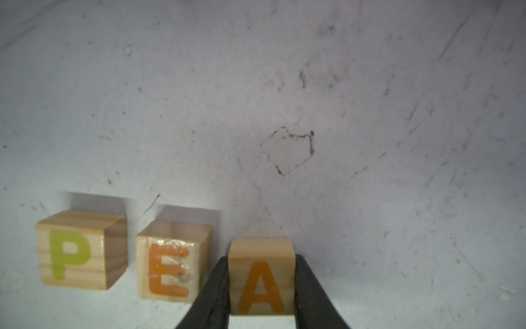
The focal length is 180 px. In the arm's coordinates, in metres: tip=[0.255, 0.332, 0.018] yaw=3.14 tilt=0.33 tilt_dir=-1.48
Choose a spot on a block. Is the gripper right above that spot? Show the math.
Block: pixel (260, 279)
Where the gripper would land: (260, 265)
Offset right in the picture ≈ 0.000 m
Offset up in the picture ≈ 0.002 m
Picture right, in the arm's axes = (cos(yaw), sin(yaw)) = (cos(3.14), sin(3.14)) = (-1.000, 0.002)
Picture up, in the arm's axes = (-sin(yaw), cos(yaw)) = (-0.002, -1.000)
Move = offset right × picture right + offset up × picture up = 0.000 × (-1.000, 0.002) + 0.002 × (-0.002, -1.000) = (0.000, -0.002) m
New position = tip + move = (0.255, 0.332) + (0.000, -0.002) = (0.255, 0.330) m
Distance to move = √(0.000² + (-0.002)²) = 0.002 m
Lined up (within 0.02 m)? 0.002 < 0.02, so yes
